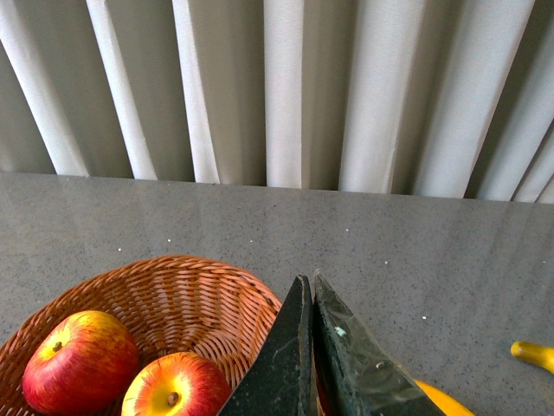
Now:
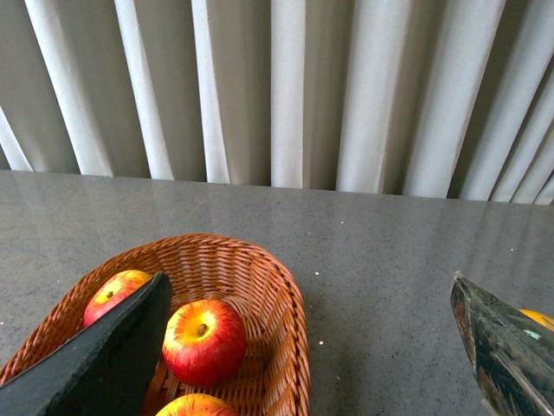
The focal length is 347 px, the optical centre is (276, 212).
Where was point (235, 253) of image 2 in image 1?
[221, 280]
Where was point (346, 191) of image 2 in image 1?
[351, 192]
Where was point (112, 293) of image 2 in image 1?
[60, 345]
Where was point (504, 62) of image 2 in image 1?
[538, 41]
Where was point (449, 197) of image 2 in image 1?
[467, 196]
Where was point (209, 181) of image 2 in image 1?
[197, 180]
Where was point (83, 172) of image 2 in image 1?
[57, 172]
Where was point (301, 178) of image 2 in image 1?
[300, 177]
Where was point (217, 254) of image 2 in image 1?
[199, 281]
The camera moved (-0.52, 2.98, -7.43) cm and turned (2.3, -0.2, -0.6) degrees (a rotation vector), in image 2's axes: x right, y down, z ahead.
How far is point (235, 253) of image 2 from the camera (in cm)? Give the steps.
In image 1: (221, 280)
Lens distortion: small
Without the rotation = (221, 280) rotated by (-2.3, 0.2, 0.6) degrees = (221, 294)
Disparity in y = 294 - 253 = 41 px
Pixels from centre = 294 - 212 = 82 px
Depth = (focal length · move down - pixels from centre · move ahead) / disparity = (347 · 2.98 - 82 · (-7.43)) / 41 = (1034.06 - (-609.26)) / 41 = 1643.32 / 41 = 40.1 cm
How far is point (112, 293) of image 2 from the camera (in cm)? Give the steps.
In image 1: (60, 345)
Lens distortion: small
Without the rotation = (60, 345) rotated by (-2.3, 0.2, 0.6) degrees = (57, 359)
Disparity in y = 359 - 293 = 66 px
Pixels from centre = 359 - 212 = 147 px
Depth = (focal length · move down - pixels from centre · move ahead) / disparity = (347 · 2.98 - 147 · (-7.43)) / 66 = (1034.06 - (-1092.21)) / 66 = 2126.27 / 66 = 32.2 cm
